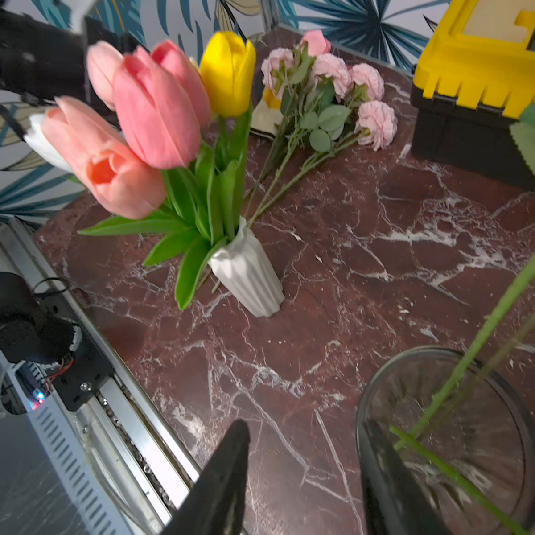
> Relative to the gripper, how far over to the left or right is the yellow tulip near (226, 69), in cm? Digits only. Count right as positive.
-4.7
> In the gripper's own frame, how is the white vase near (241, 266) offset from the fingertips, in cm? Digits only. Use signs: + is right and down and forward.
-6.4, 5.3, 21.3
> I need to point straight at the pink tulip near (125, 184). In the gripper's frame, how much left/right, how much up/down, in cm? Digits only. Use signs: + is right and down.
-8.7, -5.4
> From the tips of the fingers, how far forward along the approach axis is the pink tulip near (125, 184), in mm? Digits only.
84
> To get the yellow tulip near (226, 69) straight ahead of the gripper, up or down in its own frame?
up
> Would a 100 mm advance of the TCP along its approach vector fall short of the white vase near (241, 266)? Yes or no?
Yes.
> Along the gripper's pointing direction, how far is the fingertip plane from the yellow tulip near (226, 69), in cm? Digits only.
14.6
